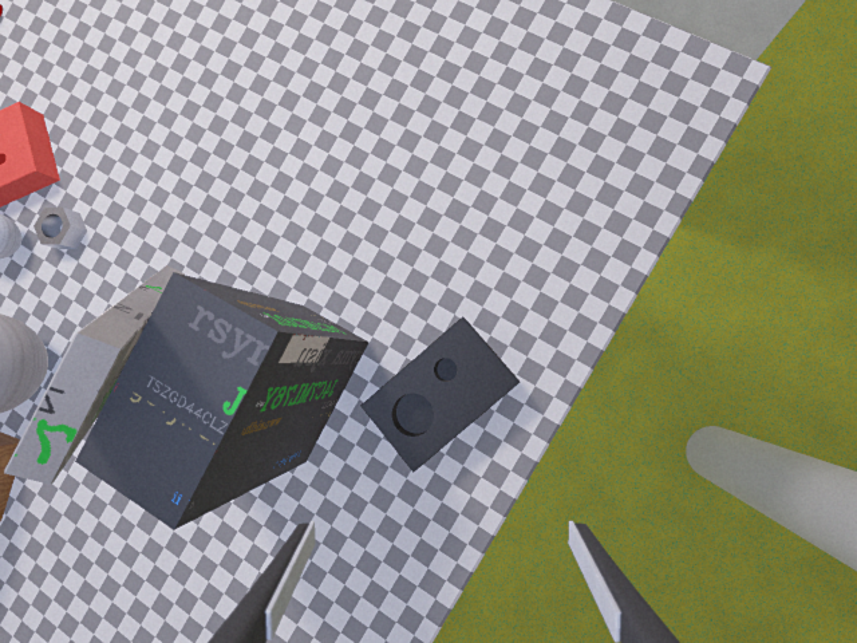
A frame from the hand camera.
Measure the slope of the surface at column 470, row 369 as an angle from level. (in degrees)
0
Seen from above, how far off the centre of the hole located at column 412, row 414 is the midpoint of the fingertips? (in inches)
1.5
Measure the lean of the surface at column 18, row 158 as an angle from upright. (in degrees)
90
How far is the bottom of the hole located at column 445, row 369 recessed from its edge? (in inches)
0.5
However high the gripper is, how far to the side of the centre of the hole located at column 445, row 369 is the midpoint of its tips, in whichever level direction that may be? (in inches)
1.8
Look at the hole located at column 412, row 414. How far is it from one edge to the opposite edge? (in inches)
0.9
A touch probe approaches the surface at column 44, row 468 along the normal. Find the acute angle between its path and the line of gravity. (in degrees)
35
